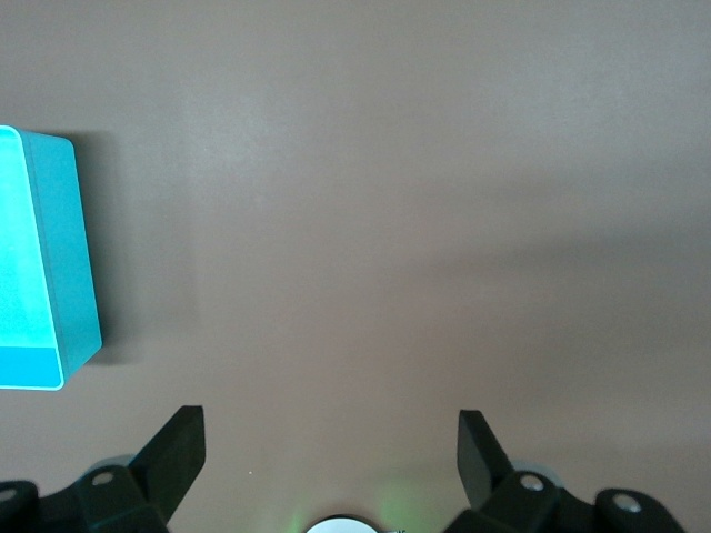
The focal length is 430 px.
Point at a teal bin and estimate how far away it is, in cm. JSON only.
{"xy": [33, 310], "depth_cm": 62.5}
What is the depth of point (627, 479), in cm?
67.3
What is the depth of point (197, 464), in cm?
14.3
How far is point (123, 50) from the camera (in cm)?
53.4
